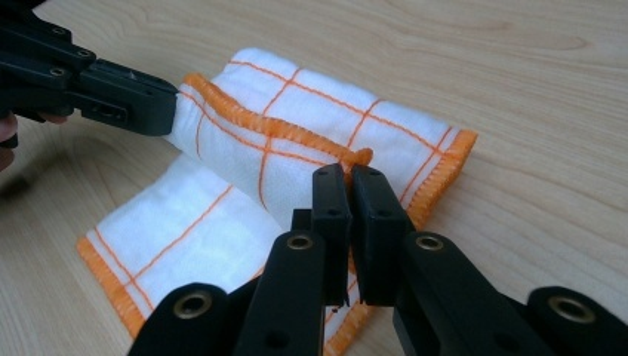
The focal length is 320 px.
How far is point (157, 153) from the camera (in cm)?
20.4
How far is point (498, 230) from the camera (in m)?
0.14
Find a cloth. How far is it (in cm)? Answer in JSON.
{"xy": [268, 119], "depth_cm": 11.1}
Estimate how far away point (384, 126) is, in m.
0.15
